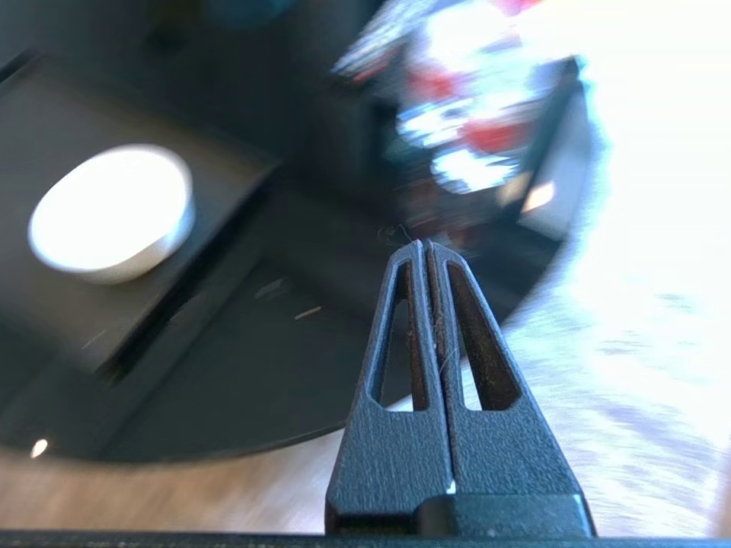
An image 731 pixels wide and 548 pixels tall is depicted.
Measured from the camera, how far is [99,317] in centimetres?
45.3

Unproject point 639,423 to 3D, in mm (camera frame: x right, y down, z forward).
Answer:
(469, 257, 812)

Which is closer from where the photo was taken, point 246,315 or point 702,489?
point 246,315

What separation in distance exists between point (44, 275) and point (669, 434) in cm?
92.6

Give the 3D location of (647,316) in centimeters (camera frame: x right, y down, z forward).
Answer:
(54.1, 8.1, 91.1)

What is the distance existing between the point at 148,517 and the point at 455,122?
737mm

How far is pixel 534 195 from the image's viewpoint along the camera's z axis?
1.705ft

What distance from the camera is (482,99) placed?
0.448 metres

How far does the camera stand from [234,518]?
75.9 cm

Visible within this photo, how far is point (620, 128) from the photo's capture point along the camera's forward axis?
115.5cm

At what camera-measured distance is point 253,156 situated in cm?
55.3

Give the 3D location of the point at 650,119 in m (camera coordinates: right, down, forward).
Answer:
(0.699, -0.378, 1.164)

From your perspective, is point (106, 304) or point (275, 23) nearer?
point (106, 304)

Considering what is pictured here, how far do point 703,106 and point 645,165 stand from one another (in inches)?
10.91

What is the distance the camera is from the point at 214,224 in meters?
0.503

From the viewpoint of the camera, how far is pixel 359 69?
61.2cm

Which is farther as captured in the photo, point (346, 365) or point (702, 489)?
point (702, 489)

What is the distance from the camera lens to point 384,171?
54.5 cm

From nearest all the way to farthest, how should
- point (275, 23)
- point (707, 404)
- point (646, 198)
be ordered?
point (275, 23) → point (707, 404) → point (646, 198)

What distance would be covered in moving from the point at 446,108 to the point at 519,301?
19.9 centimetres

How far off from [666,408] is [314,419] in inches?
28.17

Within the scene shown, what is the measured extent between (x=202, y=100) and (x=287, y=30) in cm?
17.1

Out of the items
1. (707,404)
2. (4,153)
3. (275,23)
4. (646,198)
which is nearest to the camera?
(4,153)
